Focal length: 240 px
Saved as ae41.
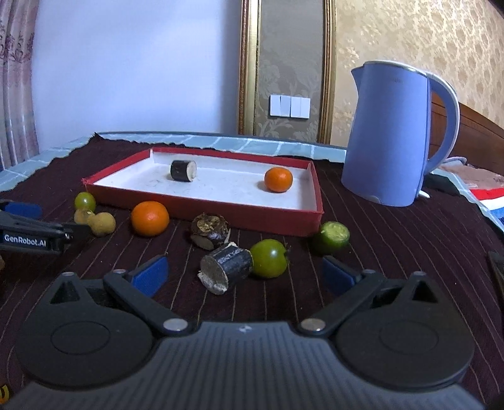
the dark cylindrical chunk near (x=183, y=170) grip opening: 43 millimetres
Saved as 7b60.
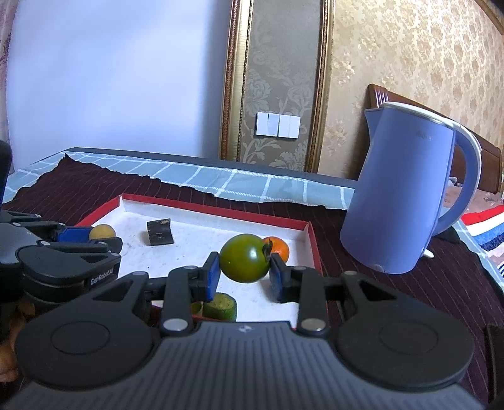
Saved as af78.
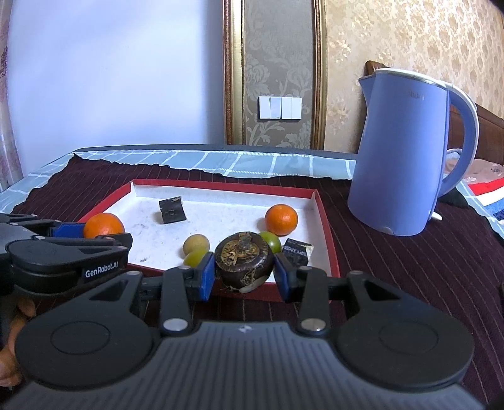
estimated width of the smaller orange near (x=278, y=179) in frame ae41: 42 millimetres
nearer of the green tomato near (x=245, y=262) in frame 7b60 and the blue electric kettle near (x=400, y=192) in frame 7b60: the green tomato
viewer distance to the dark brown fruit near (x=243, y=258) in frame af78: 131 millimetres
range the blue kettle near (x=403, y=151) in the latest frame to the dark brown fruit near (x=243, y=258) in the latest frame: 260 millimetres
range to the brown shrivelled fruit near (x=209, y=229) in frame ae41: 225 millimetres
